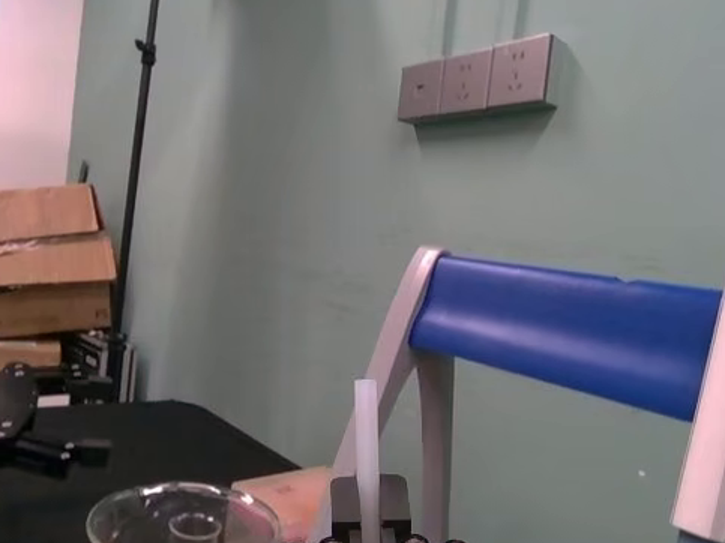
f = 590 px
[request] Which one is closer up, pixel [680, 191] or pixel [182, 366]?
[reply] Pixel [680, 191].
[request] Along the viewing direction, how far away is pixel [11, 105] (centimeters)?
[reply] Approximately 242.6cm.
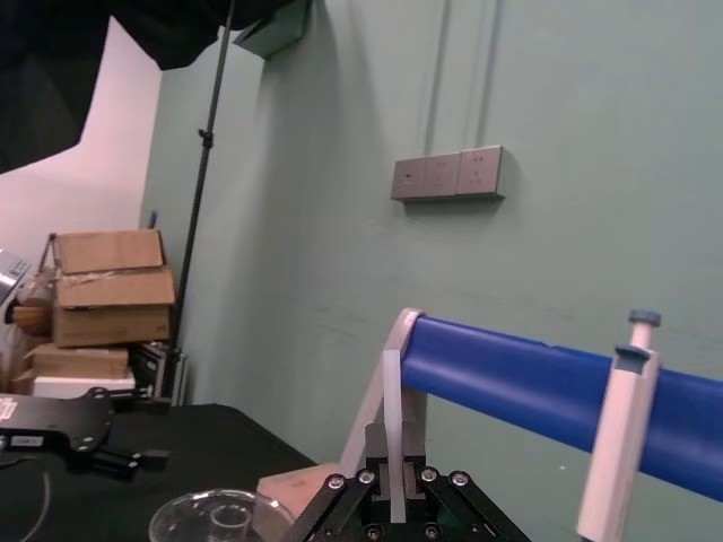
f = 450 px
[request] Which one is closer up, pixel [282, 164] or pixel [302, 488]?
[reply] Pixel [302, 488].
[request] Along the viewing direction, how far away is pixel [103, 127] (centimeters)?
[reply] Approximately 245.2cm.
